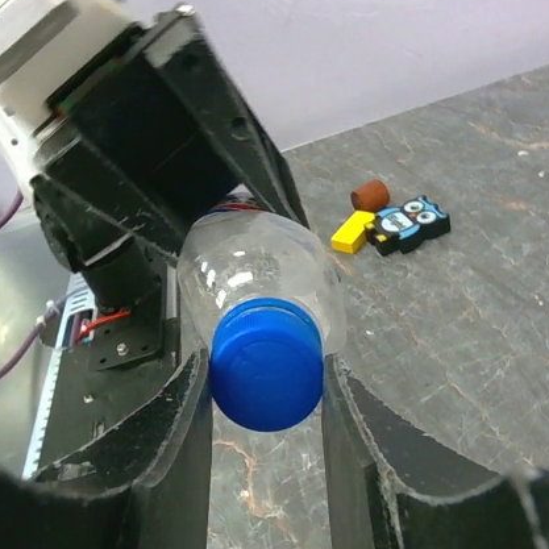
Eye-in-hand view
Depth check: which is nearer the camera, the bottle located at (257, 277) or the blue cap located at (265, 361)?
The blue cap
Width across the blue cap located at (265, 361), please.
~2.7cm
Compute the norm of the vector from the blue cap located at (265, 361) to the bottle located at (257, 277).
~4.8cm
